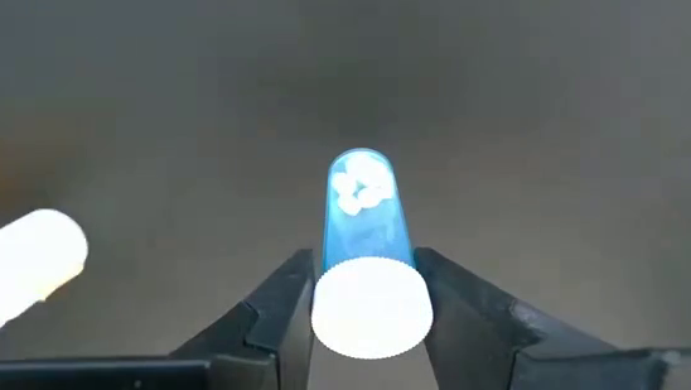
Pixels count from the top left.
Prompt: Does the camera see pixel <639, 326> from a shorter distance than the blue medicine bottle located at <366, 248>?
Response: No

Prompt: Which is the more faraway one, pixel <214, 312> or pixel <168, 0>?
Response: pixel <214, 312>

Prompt: What's the distance to pixel <642, 44> from the camera position? Answer in millimetres.
Response: 133

